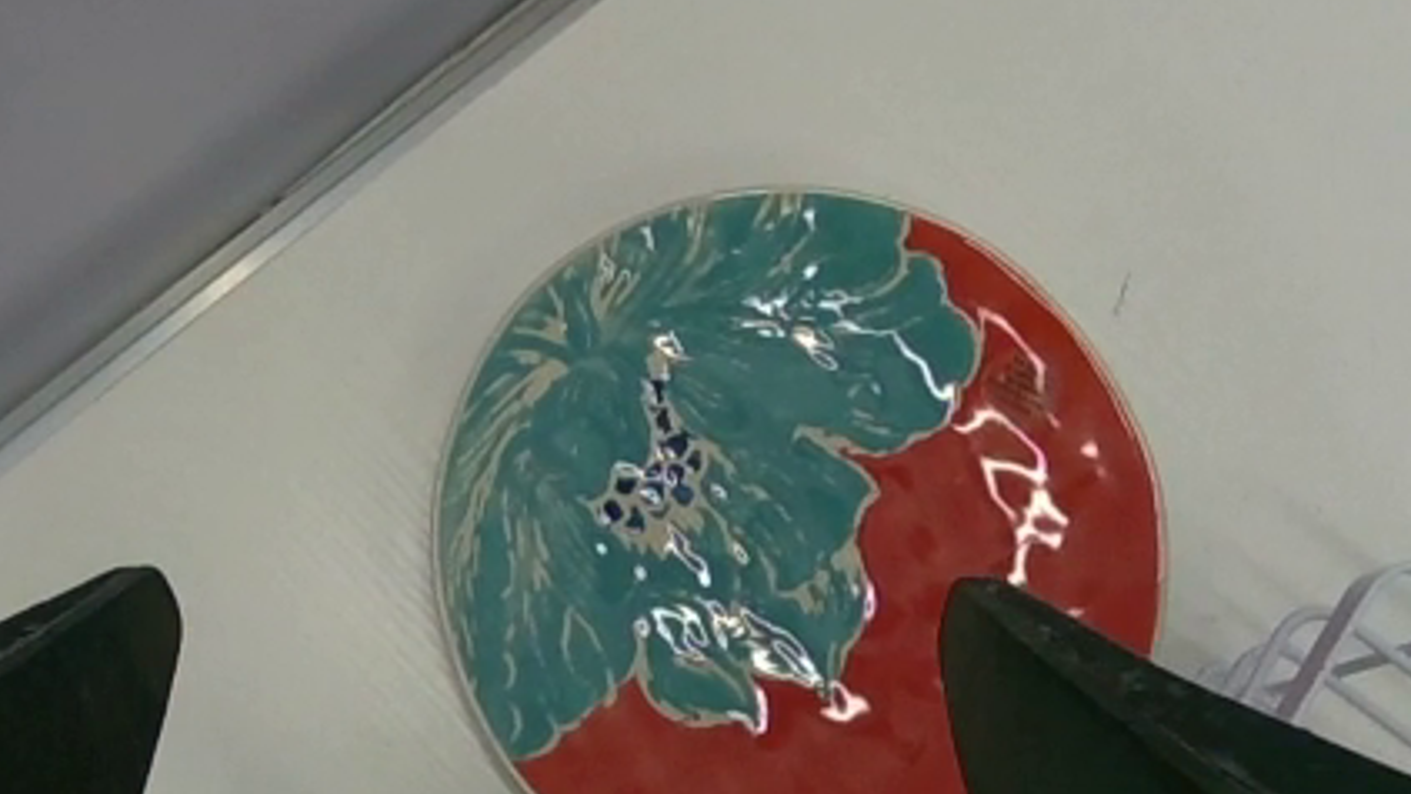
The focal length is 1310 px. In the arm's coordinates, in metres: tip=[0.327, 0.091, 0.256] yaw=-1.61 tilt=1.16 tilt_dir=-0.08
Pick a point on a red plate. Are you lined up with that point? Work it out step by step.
Red plate: at (888, 662)
Spot straight below the gripper: (500, 723)
Offset right in the picture ≈ 0.113 m
Offset up in the picture ≈ 0.019 m
Picture right, in the arm's axes = (cos(yaw), sin(yaw)) = (cos(-1.61), sin(-1.61)) = (-0.039, -0.999)
Picture up, in the arm's axes = (-sin(yaw), cos(yaw)) = (0.999, -0.039)
Move = offset right × picture right + offset up × picture up = 0.113 × (-0.039, -0.999) + 0.019 × (0.999, -0.039) = (0.015, -0.114) m
Goal = tip + move = (0.327, 0.091) + (0.015, -0.114) = (0.342, -0.023) m
Distance to move = √(0.015² + (-0.114)²) = 0.115 m
Lined up (within 0.02 m)? 0.115 ≥ 0.02, so no
